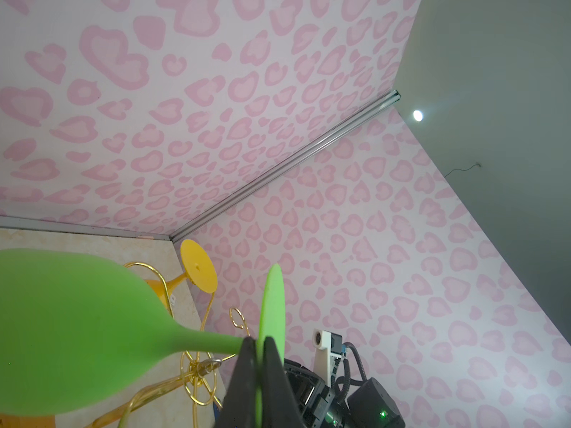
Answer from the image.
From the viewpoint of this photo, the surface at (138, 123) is 0.419 meters away.
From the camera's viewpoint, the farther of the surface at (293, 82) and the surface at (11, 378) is the surface at (293, 82).
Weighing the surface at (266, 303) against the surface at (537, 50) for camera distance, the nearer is the surface at (266, 303).
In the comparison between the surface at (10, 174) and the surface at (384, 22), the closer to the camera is the surface at (10, 174).
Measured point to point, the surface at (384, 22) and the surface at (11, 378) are 0.761 meters apart.
